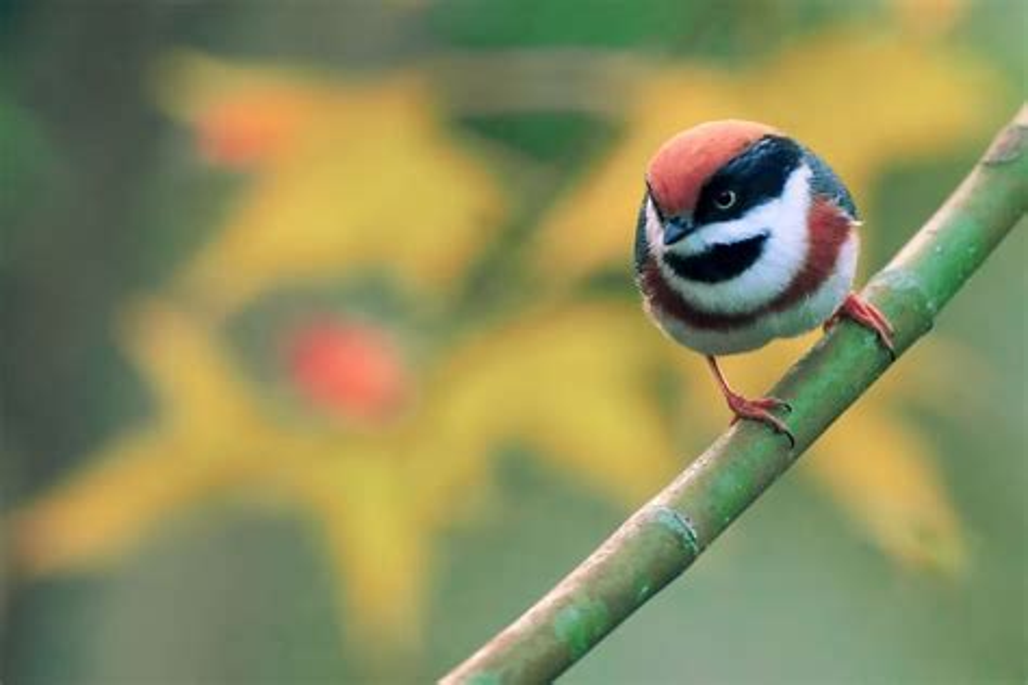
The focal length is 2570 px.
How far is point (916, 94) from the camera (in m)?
0.525
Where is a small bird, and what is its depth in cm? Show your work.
Location: (747, 248)
Edges: (705, 124), (792, 441)
Size in the image = sqrt((792 - 705)^2 + (441 - 124)^2) = 329 px
Actual size ≈ 5.8 cm
Depth = focal length * actual size / size in the image = 2570 * 5.8 / 329 = 45.3 cm
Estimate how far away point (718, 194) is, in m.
0.429
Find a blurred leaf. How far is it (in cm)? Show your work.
Location: (363, 464)
Edges: (18, 510), (649, 406)
Size in the image = sqrt((649 - 18)^2 + (510 - 406)^2) = 640 px
Actual size ≈ 12.9 cm
Depth = focal length * actual size / size in the image = 2570 * 12.9 / 640 = 51.8 cm
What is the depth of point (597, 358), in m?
0.516
